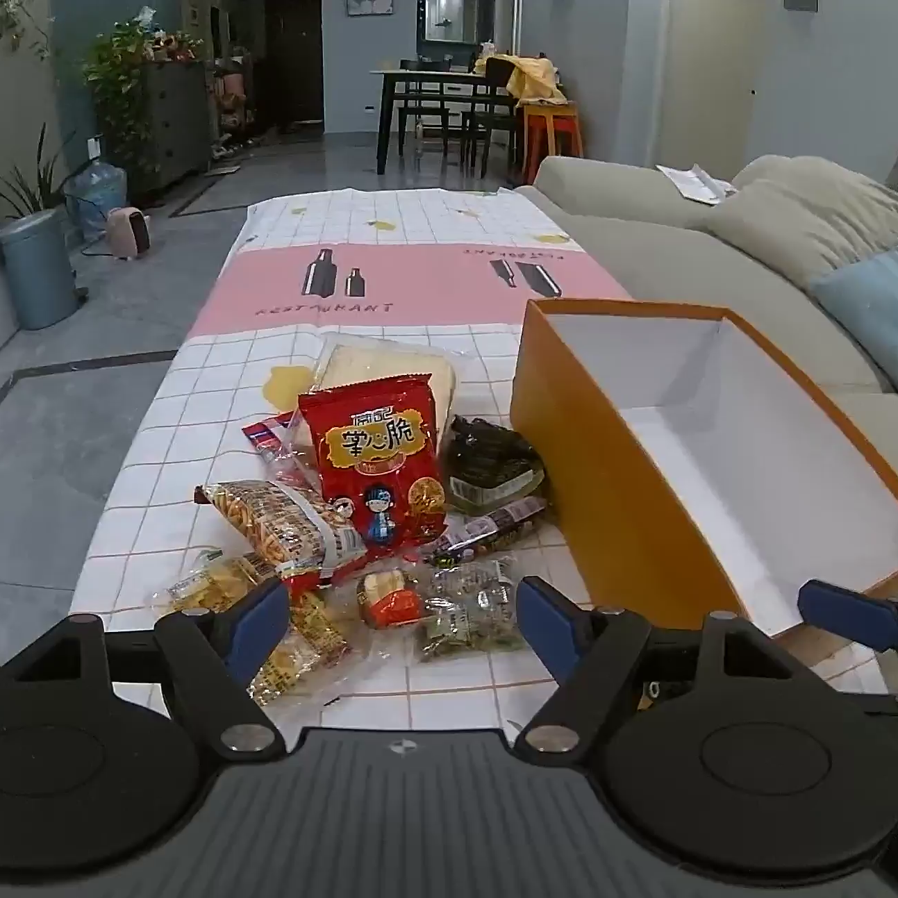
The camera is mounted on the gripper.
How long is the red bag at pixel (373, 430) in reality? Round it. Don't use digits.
Eleven centimetres.

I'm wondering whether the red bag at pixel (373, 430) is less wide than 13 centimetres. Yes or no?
Yes.

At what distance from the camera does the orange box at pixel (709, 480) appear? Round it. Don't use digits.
Thirty-nine centimetres.

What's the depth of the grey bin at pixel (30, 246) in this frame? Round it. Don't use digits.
One hundred thirty-two centimetres.

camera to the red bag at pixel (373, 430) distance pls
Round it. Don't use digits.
Thirty-three centimetres.

